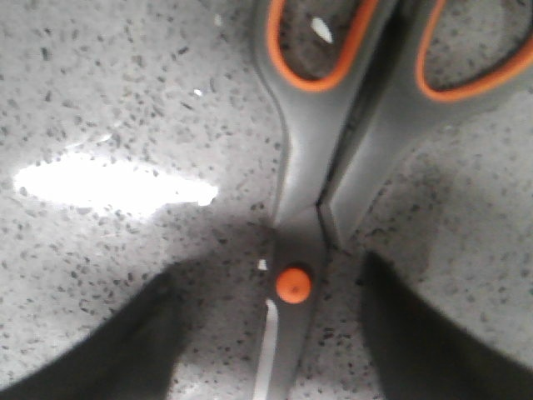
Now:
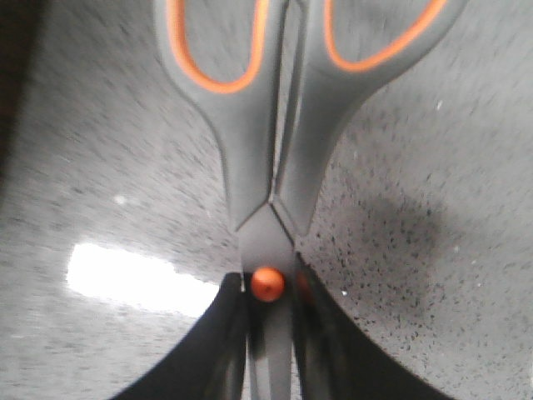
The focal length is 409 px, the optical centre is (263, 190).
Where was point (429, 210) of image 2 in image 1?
out of view
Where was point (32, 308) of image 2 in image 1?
out of view
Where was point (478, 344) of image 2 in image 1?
out of view
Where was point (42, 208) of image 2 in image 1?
out of view
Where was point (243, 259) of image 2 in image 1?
moved
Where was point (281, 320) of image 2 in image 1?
moved
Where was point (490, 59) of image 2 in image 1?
out of view
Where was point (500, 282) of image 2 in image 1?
out of view
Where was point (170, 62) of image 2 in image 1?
moved
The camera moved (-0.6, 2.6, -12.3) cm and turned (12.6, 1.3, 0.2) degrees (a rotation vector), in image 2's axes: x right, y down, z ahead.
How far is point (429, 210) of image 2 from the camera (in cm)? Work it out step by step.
Match in image 1: out of view, so can't triangulate
Depth by eye ~ 24.5 cm
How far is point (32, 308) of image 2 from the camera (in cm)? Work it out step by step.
Match in image 1: out of view, so can't triangulate
Depth by eye ~ 23.1 cm
